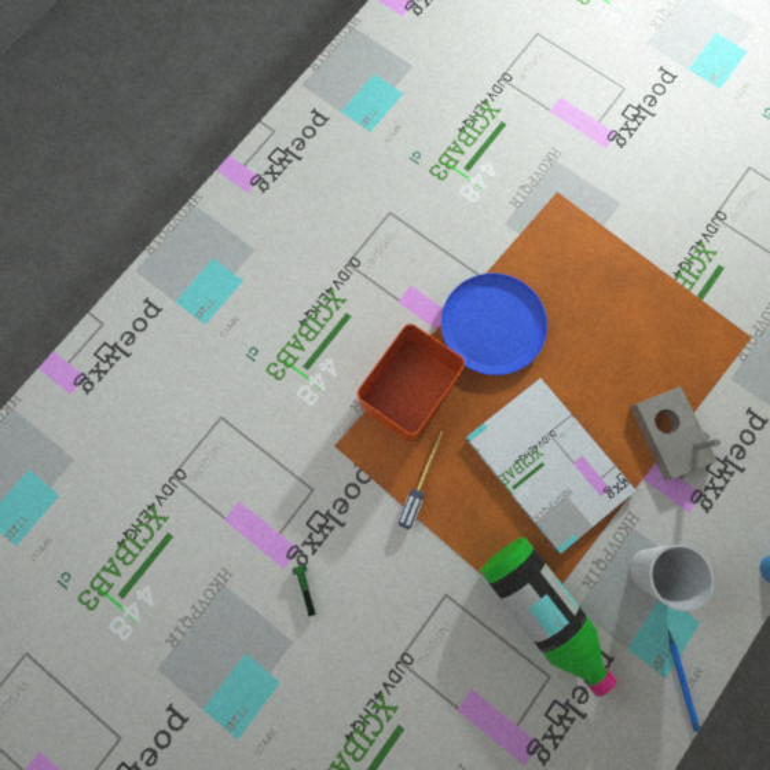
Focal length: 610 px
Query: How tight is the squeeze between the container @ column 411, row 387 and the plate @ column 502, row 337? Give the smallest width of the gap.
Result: approx. 9 mm
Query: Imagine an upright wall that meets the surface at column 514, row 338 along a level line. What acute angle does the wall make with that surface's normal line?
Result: approx. 0 degrees
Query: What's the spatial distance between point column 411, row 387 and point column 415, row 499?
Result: approx. 145 mm
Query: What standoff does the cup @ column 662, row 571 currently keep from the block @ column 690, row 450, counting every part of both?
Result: approx. 83 mm
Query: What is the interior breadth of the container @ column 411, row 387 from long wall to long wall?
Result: approx. 83 mm
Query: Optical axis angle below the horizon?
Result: approx. 78 degrees
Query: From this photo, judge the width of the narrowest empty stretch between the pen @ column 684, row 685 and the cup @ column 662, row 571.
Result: approx. 43 mm
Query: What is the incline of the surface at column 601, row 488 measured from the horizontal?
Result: approx. 0 degrees
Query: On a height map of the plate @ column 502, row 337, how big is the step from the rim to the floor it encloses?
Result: approx. 11 mm
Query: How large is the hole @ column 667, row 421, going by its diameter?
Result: approx. 31 mm
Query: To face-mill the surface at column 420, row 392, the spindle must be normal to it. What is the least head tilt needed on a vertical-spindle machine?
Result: approx. 0 degrees
